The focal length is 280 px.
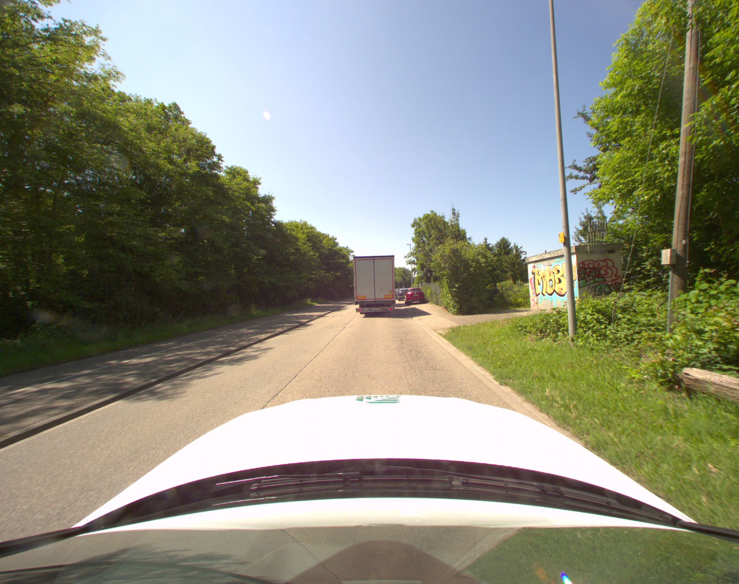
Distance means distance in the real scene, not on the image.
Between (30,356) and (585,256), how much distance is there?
17.9 metres

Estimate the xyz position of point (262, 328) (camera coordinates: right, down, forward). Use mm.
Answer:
(-5807, 1928, 14280)

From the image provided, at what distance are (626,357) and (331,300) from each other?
4970 centimetres

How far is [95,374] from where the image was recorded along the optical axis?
6.23m

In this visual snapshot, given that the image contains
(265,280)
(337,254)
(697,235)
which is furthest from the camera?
(337,254)

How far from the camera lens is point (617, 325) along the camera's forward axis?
17.2ft

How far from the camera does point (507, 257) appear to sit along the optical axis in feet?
203

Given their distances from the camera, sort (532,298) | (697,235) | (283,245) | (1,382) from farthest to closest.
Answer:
(283,245) → (532,298) → (697,235) → (1,382)

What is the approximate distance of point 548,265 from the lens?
12.6 metres

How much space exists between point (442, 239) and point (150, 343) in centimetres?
1570

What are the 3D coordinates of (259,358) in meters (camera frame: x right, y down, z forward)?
(-3.02, 1.74, 7.22)

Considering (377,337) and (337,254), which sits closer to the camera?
(377,337)

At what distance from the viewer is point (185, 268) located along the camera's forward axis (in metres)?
15.1

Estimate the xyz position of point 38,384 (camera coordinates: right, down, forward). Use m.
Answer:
(-6.94, 1.91, 5.70)

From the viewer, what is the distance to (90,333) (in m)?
9.64

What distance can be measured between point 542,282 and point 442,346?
8329 mm

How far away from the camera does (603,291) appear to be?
10666mm

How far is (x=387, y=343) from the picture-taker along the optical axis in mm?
8146

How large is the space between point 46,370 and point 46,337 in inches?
87.6

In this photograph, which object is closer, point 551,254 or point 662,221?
point 662,221

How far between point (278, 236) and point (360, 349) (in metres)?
24.7

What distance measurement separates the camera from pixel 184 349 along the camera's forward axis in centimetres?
895

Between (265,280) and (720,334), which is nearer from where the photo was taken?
(720,334)
